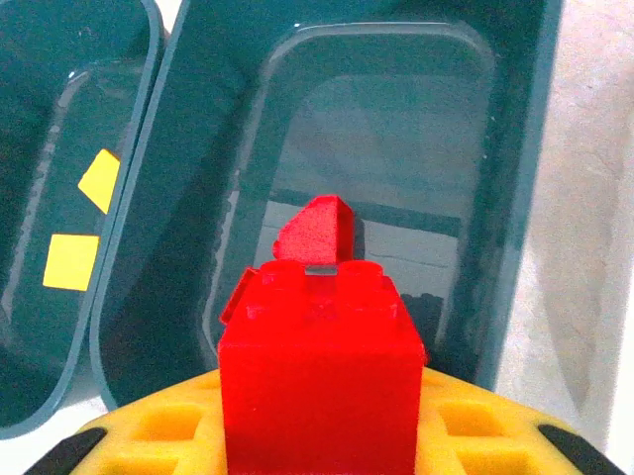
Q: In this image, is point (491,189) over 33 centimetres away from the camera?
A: No.
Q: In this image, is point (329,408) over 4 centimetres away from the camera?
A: Yes.
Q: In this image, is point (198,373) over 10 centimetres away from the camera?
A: Yes.
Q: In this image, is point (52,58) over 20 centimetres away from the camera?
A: Yes.
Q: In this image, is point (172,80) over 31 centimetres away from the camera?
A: No.
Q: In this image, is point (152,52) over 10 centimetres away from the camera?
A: Yes.
